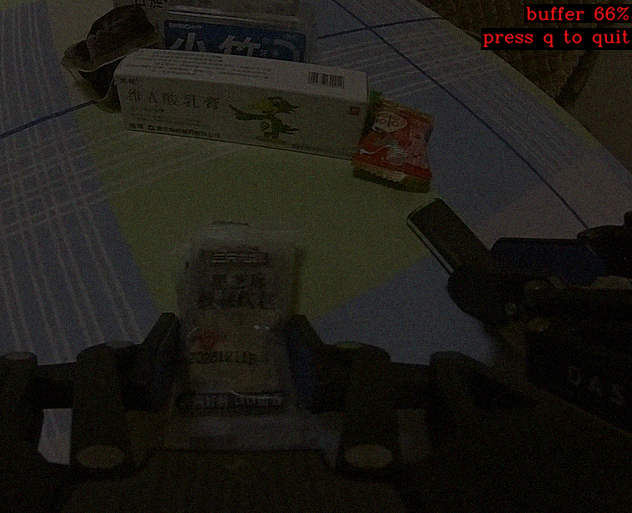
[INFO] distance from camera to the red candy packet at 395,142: 8.9in
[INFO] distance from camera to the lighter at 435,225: 8.2in
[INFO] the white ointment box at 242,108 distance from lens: 8.4in
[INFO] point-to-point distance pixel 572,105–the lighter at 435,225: 28.5in
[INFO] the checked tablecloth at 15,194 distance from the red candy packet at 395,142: 7.7in
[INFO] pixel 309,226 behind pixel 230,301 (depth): 2.3in
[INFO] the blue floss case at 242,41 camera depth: 8.5in
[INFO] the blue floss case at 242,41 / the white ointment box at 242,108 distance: 1.5in
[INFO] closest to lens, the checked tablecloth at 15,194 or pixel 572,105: the checked tablecloth at 15,194
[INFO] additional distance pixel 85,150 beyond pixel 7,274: 1.8in
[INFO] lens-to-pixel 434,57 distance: 12.3in
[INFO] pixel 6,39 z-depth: 10.2in
